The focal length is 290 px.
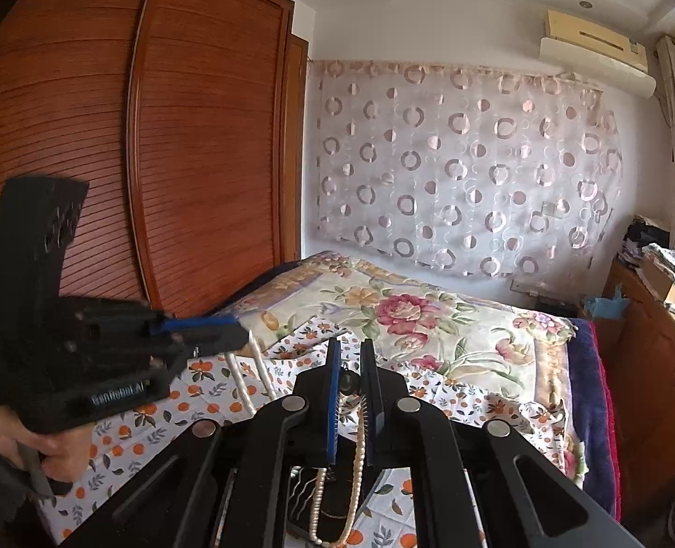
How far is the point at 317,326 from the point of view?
1.044 meters

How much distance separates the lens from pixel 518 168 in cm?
151.4

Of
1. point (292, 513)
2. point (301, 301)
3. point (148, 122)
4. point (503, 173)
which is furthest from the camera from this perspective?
point (503, 173)

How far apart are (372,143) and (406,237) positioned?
74.4 cm

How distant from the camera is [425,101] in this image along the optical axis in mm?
1648

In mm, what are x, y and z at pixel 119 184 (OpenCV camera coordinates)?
(-682, -278, 674)

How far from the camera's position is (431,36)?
4.735ft

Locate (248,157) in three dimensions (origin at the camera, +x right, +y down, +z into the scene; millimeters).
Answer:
(-380, -489, 1108)

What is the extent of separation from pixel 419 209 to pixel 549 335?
127.2cm

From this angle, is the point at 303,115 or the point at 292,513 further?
the point at 303,115

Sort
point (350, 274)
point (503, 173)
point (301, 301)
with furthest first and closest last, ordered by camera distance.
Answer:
point (503, 173) → point (350, 274) → point (301, 301)

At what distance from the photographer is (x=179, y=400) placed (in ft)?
1.287

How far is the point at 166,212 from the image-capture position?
0.835 metres

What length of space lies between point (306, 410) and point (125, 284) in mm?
988

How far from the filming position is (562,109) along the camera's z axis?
1193 mm

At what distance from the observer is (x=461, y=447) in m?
0.063

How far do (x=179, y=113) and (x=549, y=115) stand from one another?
200.8cm

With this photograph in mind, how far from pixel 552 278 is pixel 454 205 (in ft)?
2.885

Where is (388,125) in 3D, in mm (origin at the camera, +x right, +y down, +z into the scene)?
(353, -1059, 1839)

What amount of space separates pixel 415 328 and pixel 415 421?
1035 mm

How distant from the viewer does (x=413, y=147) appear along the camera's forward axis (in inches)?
71.52

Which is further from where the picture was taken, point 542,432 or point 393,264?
point 393,264

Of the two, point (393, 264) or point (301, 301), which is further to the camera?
point (393, 264)
